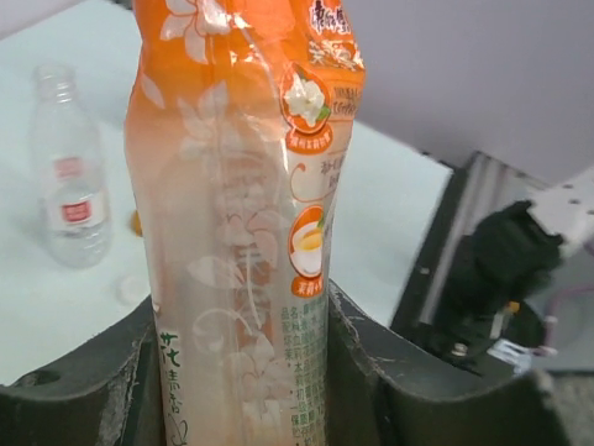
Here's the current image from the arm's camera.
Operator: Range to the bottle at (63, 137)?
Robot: 40.6 cm
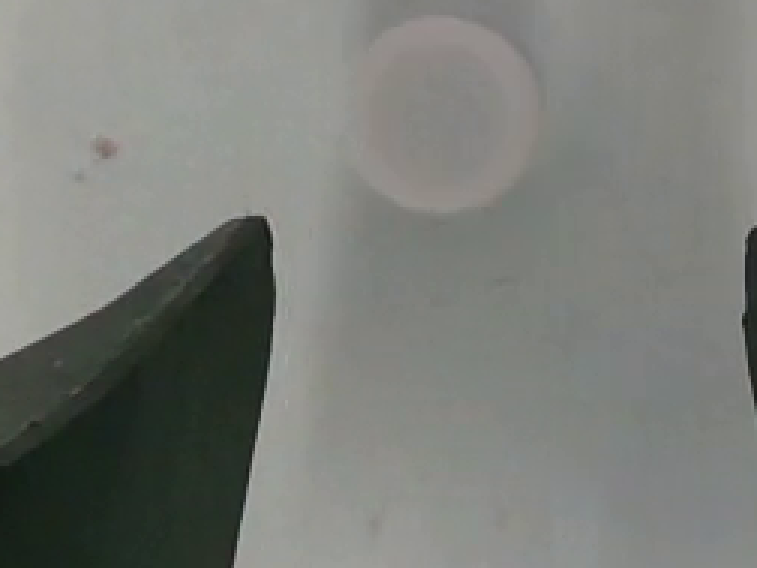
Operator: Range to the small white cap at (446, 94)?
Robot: 20.1 cm
